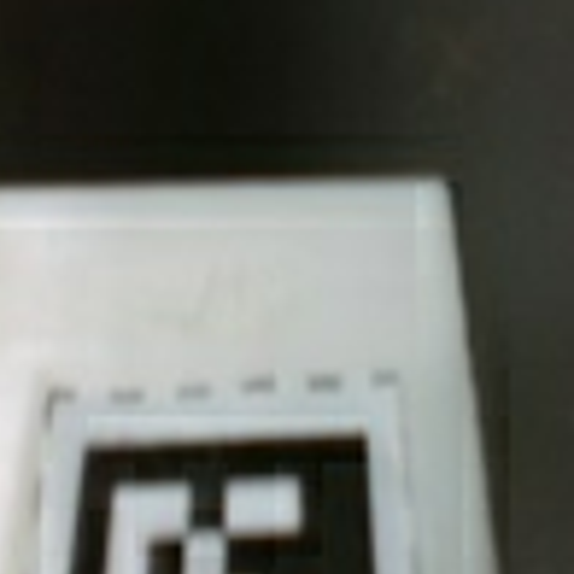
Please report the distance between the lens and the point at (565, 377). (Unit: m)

0.144 m from the camera.

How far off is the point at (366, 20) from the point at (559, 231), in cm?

About 3.5 cm.

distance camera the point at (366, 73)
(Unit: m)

The depth is 0.127 m.

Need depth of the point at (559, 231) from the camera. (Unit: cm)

I'd say 13.4 cm.

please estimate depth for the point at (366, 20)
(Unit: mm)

Looks like 124 mm.

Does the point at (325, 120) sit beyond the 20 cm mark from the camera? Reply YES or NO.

NO

